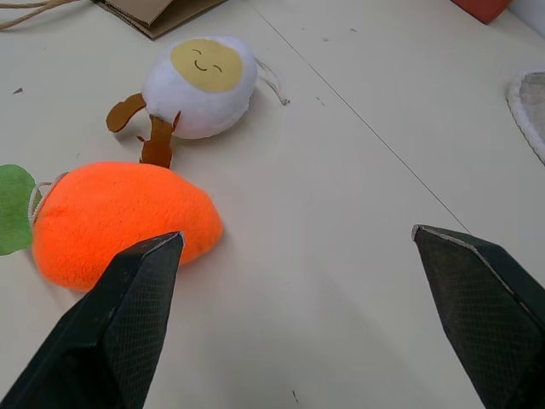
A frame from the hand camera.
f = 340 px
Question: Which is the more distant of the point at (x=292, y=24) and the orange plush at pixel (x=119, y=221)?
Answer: That would be the point at (x=292, y=24).

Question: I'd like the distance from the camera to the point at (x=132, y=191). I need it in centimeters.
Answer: It's 16.5cm away.

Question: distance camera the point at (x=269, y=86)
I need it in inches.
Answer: It's roughly 11.4in from the lens.

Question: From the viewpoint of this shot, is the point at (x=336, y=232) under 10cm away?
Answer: Nope

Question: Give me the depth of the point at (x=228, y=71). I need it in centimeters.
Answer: About 23.1cm from the camera.

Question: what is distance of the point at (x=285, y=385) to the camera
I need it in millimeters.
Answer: Approximately 179mm.

